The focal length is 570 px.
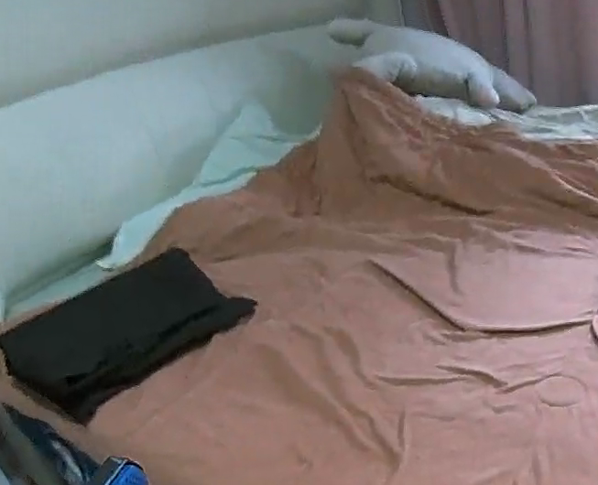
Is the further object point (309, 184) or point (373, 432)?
point (309, 184)

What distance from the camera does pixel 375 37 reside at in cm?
139.4

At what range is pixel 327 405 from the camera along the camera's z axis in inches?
20.91

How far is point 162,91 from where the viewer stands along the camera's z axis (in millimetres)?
1434

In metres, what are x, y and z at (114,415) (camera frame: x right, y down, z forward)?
(-0.217, 0.193, 0.604)

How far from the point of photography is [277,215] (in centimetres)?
104.9

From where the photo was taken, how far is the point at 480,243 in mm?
767

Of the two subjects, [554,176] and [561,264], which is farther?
[554,176]

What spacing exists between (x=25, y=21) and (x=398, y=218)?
1.021 m

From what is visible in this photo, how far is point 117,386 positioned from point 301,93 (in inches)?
51.38

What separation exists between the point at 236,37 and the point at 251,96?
223 millimetres

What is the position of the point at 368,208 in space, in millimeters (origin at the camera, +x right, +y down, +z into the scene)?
(128, -64, 1037)

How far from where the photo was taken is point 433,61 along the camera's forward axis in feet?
4.641

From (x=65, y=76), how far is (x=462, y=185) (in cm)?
98.4

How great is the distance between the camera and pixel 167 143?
1411mm

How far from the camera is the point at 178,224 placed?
1.087 meters

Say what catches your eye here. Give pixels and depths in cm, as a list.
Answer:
- bedspread (557, 365): 47.8 cm
- black garment (123, 328): 73.2 cm

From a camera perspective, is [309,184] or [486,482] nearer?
[486,482]
